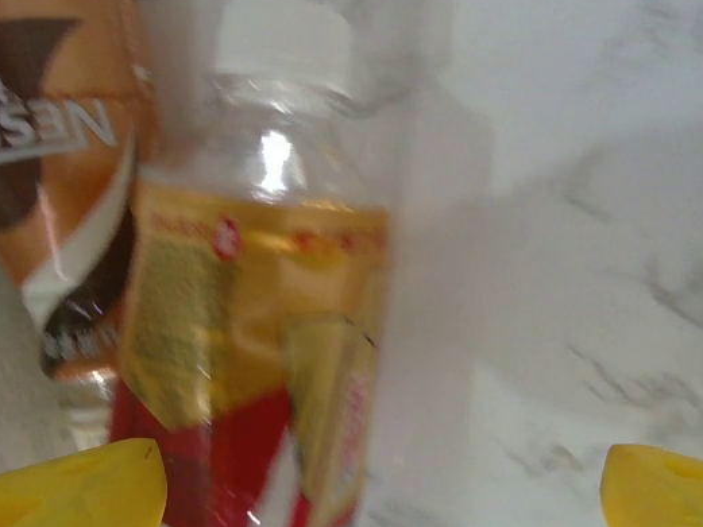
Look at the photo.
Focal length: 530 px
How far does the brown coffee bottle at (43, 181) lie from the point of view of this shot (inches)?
5.4 inches
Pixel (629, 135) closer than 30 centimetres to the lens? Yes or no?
yes
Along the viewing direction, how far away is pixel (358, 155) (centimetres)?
14.8 centimetres
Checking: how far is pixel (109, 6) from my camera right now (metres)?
0.144 metres
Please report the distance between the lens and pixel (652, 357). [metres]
0.118 metres
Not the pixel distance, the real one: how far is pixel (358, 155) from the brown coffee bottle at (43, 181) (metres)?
0.080 metres
